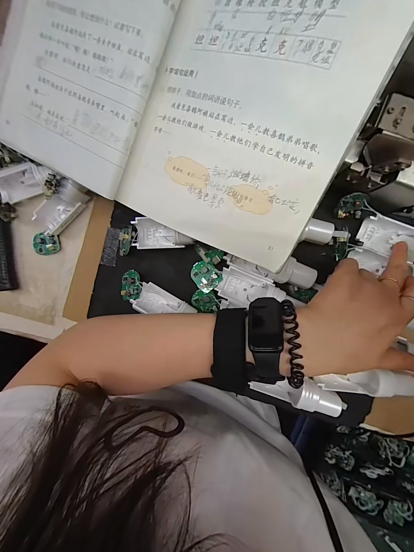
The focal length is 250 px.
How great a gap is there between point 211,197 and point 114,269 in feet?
0.528

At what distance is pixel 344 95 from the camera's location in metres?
0.153

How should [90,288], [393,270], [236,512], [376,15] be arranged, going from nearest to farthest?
[376,15] < [236,512] < [393,270] < [90,288]

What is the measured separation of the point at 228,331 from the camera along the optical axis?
19.2 cm

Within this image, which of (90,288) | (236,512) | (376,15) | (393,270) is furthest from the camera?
(90,288)

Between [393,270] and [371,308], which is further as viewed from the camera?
[393,270]

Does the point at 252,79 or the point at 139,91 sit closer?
the point at 252,79

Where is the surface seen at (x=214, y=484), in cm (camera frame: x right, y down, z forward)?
(0.6, 16.2, 19.3)

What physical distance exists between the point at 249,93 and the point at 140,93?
0.091 meters

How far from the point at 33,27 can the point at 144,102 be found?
0.467ft

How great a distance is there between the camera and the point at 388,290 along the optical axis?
20.5 centimetres

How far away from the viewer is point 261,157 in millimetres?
179

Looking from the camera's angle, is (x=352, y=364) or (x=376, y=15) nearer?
(x=376, y=15)

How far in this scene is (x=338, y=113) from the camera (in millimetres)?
157

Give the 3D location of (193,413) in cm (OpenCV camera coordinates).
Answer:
(-1.3, 13.5, 24.3)

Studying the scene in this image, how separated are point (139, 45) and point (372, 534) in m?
1.666

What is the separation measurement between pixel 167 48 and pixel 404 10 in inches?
6.28

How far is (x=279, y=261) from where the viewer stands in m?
0.202

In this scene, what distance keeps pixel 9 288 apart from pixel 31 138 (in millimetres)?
182

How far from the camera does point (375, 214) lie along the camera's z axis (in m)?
0.251

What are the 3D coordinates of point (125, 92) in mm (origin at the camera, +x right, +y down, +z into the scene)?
(-66, -149, 201)

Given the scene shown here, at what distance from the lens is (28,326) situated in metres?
0.330

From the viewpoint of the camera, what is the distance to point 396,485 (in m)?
0.603
